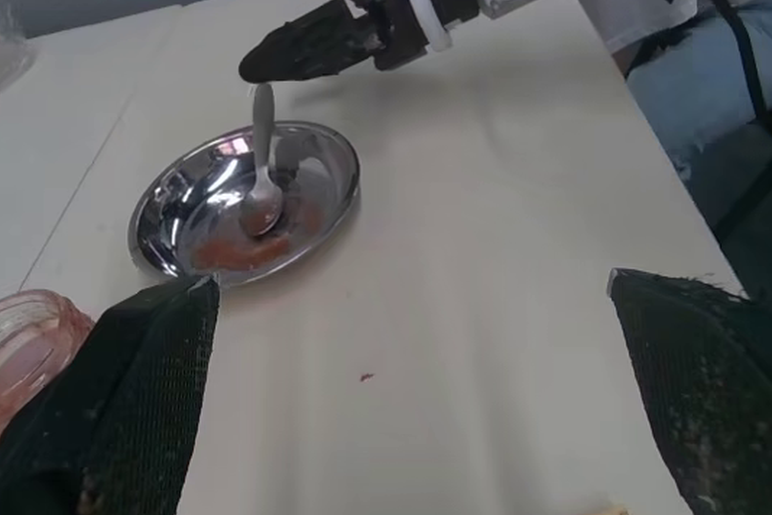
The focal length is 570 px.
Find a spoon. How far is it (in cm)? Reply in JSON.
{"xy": [260, 207], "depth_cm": 35.1}
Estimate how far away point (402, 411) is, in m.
0.24
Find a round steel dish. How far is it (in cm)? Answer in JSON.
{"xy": [184, 232], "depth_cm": 35.0}
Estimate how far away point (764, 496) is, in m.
0.06
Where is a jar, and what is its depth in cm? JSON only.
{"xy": [13, 347], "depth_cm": 20.6}
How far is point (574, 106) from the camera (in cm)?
36.0
